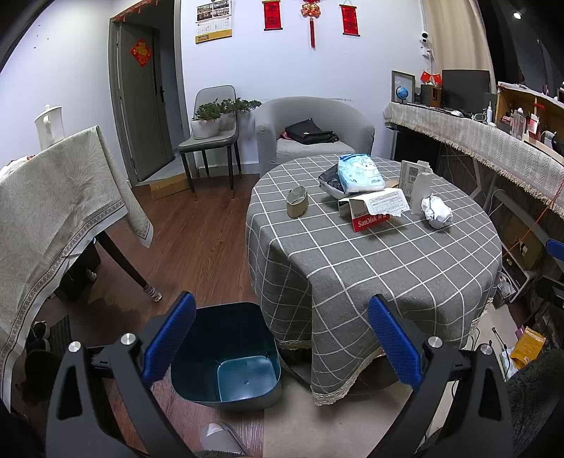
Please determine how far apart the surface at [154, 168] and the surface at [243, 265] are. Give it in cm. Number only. 215
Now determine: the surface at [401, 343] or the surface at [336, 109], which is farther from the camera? surface at [336, 109]
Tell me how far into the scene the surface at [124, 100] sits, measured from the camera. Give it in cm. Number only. 151
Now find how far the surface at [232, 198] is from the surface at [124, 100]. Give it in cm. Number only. 174
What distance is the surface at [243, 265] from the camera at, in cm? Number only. 97
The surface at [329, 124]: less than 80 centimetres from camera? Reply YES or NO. NO
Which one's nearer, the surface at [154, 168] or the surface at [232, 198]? surface at [232, 198]
